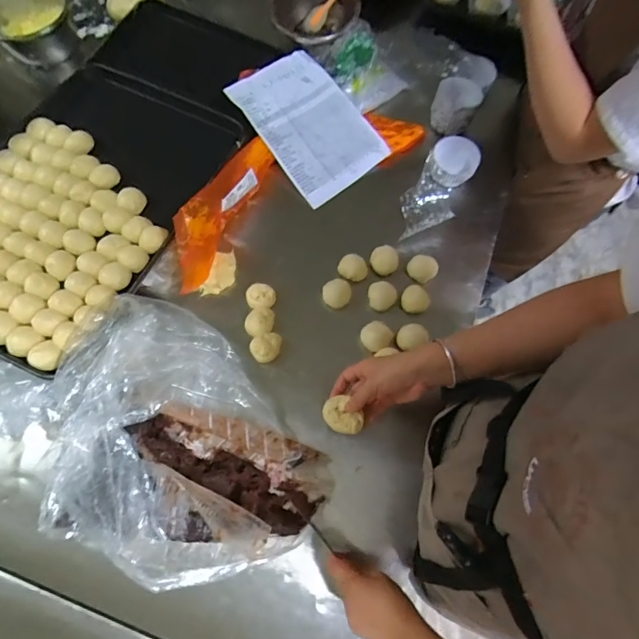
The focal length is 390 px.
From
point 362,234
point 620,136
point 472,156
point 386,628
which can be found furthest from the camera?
point 362,234

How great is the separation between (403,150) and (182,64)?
58.0cm

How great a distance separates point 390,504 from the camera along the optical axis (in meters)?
0.61

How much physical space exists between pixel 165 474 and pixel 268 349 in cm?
24.3

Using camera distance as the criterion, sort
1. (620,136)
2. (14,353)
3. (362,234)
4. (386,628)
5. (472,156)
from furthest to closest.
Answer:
(362,234) → (472,156) → (14,353) → (620,136) → (386,628)

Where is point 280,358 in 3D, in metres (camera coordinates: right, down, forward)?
(-0.069, 0.070, 0.686)

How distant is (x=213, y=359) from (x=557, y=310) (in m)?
0.49

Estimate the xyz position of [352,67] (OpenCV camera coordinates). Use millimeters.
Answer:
(70, -534, 831)

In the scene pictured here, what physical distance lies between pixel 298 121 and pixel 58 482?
0.75 meters

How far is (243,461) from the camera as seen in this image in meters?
0.62

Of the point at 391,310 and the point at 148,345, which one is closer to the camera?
the point at 148,345

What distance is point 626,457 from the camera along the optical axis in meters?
0.23

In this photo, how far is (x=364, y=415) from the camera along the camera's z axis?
1.760 ft

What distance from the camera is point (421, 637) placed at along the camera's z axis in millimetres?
446

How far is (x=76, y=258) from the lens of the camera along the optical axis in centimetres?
68.5

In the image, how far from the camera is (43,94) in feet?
3.00

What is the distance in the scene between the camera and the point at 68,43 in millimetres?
885

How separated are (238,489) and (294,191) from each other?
589mm

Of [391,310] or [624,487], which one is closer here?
[624,487]

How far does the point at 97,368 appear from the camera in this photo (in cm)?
57.5

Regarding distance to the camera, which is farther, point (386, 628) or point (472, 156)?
point (472, 156)

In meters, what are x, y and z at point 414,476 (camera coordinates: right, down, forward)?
(0.159, 0.262, 0.644)

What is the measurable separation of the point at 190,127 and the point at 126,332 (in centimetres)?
54.1
